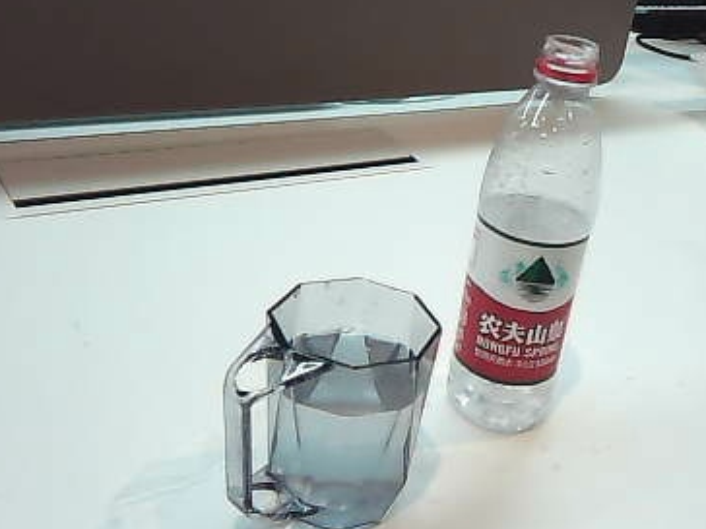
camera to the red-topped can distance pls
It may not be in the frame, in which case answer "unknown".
unknown
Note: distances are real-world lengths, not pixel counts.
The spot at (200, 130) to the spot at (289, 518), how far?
56.3 cm.
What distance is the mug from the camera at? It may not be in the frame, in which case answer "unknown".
39.9 cm.
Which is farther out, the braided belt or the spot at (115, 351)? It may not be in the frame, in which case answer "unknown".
unknown
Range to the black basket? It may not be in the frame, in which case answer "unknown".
unknown
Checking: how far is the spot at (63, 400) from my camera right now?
52.1 cm.
